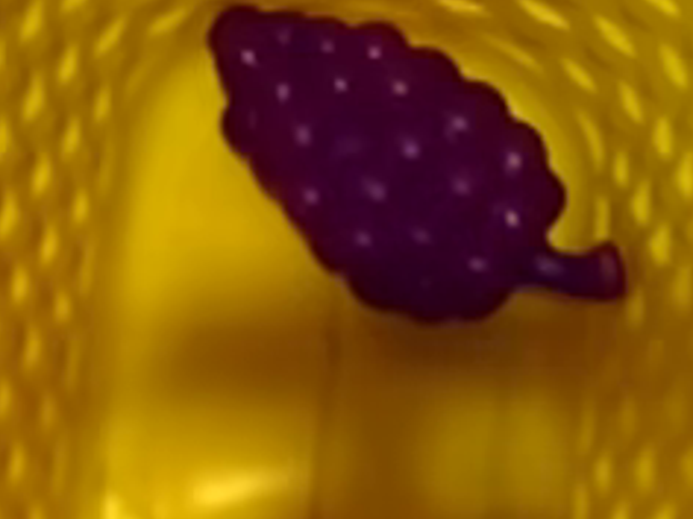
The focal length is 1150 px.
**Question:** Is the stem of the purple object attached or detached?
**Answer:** The stem is attached to the purple object.

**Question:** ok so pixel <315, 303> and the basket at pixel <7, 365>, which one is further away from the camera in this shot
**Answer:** Pixel <315, 303>.

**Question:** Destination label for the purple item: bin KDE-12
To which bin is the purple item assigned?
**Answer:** Bin KDE-12

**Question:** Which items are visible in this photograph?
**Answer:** A purple toy bunch of grapes and a yellow basket are visible.

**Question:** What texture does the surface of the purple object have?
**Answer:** Bumpy, with rounded bulges

